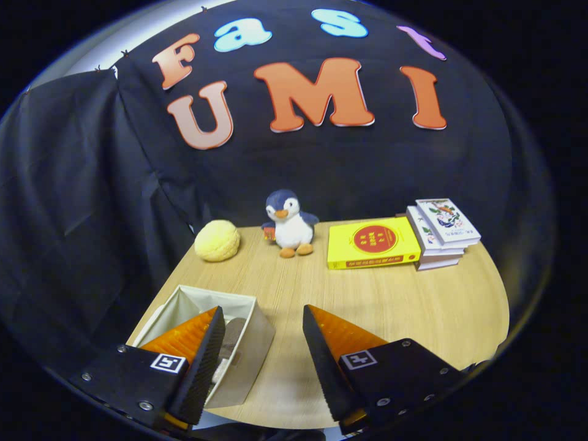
Could you estimate how far the wooden table located at (416, 306) is from the camera? Roughly is fine. 38 cm
From the camera, how far is the spot at (334, 233)? Roughly is fine. 64 cm
What is the distance between the camera and the spot at (365, 108)? Roughly is fine. 54 cm
Identify the one closer to the camera: the spot at (250, 90) or the spot at (254, 193). The spot at (250, 90)
